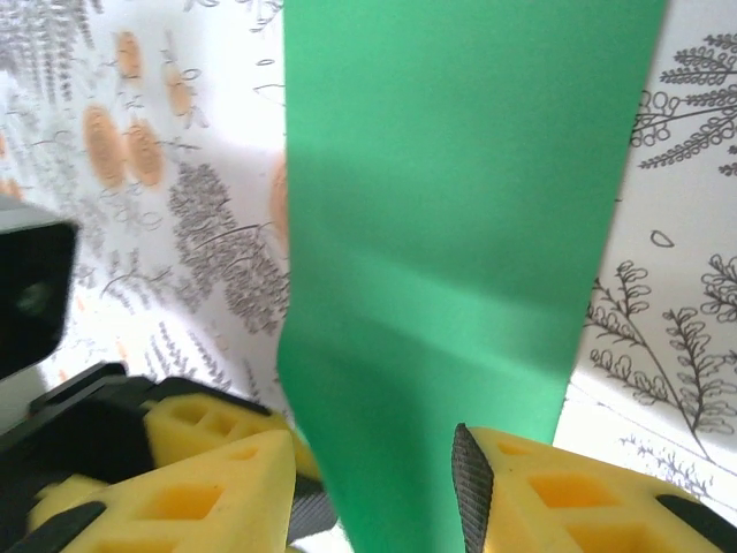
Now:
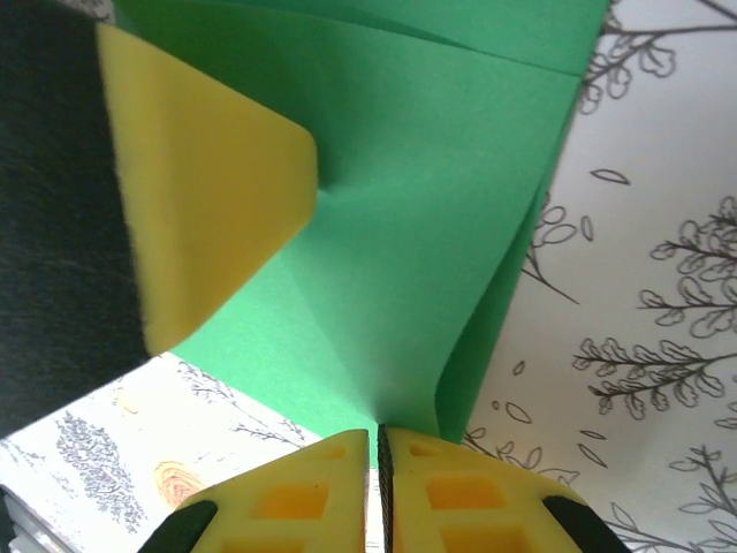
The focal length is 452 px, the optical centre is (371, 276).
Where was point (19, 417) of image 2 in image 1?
moved
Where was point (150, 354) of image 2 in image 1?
moved
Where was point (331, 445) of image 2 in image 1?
on the gripper
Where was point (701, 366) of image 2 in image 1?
out of view
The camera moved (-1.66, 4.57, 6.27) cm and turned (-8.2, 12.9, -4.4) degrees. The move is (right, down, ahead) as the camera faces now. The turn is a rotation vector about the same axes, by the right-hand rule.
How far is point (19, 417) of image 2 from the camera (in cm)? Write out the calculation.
Match in image 1: it moved, so can't triangulate
Estimated depth: about 4.6 cm
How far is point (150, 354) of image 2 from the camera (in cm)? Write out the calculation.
Match in image 1: it moved, so can't triangulate
Estimated depth: about 5.2 cm
